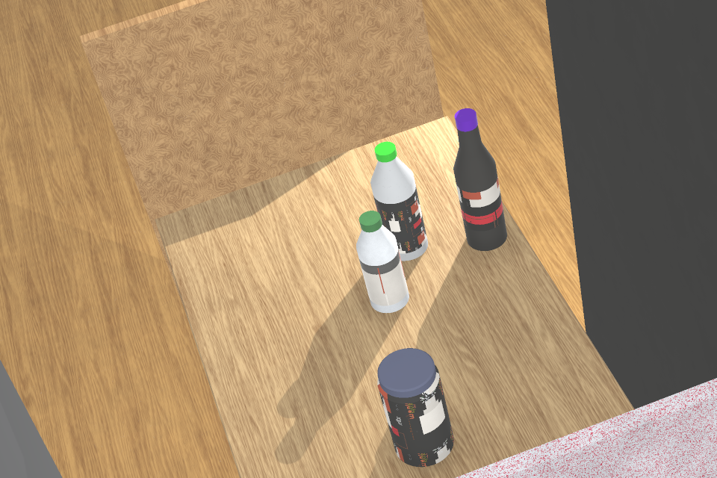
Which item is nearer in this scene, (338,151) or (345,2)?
(345,2)

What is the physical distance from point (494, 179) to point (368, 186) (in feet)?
0.956

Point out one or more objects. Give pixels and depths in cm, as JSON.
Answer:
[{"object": "jar", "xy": [415, 407], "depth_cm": 176.7}]

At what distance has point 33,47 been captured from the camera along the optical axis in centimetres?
452.6

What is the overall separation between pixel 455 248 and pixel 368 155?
0.276 metres

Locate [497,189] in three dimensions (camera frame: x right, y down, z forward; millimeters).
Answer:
(198, -71, 2063)

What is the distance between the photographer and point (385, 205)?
81.37 inches

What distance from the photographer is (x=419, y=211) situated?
82.65 inches

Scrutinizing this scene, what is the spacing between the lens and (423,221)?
6.962 feet

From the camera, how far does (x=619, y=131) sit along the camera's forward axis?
7.110 ft

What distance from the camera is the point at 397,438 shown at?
1.824 meters

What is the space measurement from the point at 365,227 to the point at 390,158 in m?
0.117

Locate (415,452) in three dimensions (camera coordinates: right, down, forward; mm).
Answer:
(72, 269, 1826)

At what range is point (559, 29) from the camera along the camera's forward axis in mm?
2286

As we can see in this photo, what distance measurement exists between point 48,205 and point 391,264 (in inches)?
83.29

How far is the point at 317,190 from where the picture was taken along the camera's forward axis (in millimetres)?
2294

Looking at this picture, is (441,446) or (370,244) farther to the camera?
(370,244)

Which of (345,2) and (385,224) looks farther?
(345,2)
